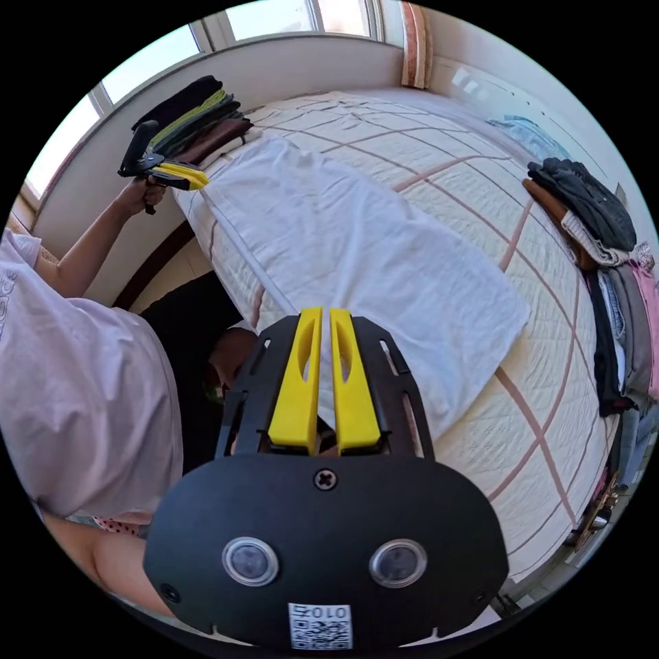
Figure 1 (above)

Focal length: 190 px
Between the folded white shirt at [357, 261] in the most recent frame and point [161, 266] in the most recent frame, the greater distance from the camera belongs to point [161, 266] in the most recent frame.
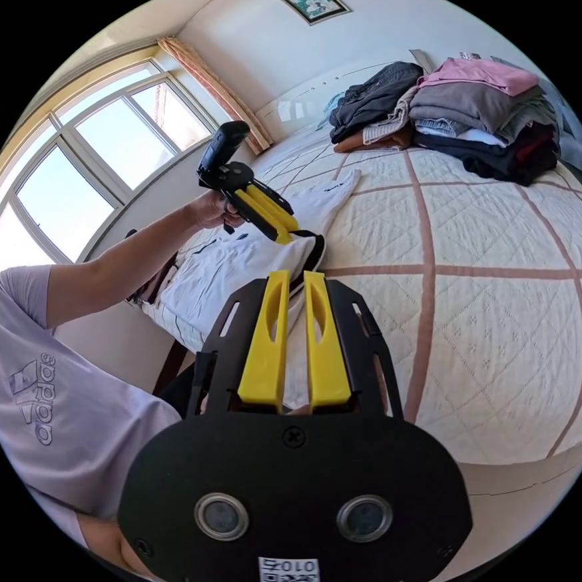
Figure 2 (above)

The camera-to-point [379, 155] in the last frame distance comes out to 399 mm.
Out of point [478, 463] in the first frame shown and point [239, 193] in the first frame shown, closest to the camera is point [478, 463] in the first frame shown.
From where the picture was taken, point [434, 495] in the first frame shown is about 39 mm away.
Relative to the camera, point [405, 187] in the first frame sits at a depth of 238 mm.
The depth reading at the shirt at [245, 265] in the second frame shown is 356 mm.
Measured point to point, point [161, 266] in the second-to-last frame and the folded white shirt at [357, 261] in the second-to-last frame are 1615 mm apart.
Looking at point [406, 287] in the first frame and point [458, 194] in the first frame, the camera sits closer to point [406, 287] in the first frame.
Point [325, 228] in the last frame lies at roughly 299 mm from the camera.
